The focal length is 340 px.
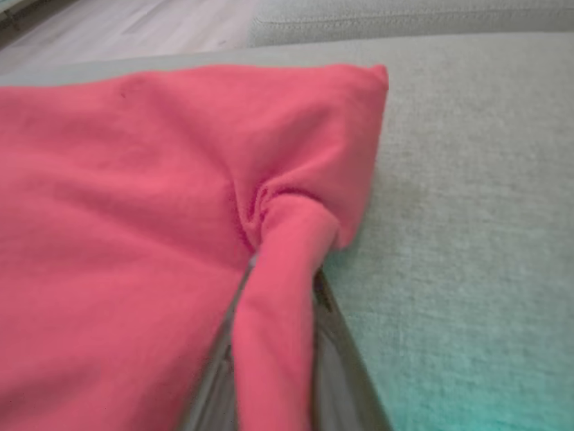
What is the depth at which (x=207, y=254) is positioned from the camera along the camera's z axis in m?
0.102

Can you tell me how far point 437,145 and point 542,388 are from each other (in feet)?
0.300

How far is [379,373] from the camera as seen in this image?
8.3 cm

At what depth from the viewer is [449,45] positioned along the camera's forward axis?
0.214 m

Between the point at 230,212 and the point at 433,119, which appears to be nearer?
the point at 230,212

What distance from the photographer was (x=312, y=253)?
0.085 meters

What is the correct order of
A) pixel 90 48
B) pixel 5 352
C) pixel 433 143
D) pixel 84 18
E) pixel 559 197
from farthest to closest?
pixel 84 18 → pixel 90 48 → pixel 433 143 → pixel 559 197 → pixel 5 352

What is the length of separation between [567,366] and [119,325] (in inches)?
4.34

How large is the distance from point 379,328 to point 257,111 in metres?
0.072

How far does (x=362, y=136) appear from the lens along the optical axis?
0.339 ft

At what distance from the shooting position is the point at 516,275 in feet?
0.311

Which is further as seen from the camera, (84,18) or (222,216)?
(84,18)

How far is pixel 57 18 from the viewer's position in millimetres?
1910

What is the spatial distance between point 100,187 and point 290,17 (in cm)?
36.7

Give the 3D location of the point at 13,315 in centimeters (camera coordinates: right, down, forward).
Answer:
(-7.3, 2.7, 8.7)

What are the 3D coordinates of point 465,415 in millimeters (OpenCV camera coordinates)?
(41, 45, 75)

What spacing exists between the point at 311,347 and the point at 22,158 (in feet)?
0.381

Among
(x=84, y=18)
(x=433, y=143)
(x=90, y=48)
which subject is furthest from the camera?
(x=84, y=18)

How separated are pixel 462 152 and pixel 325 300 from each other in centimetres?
9.0

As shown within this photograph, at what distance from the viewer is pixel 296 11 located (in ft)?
1.296

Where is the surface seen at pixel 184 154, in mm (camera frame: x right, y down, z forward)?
(-34, -20, 112)

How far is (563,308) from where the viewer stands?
3.43 inches

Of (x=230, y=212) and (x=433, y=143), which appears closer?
(x=230, y=212)
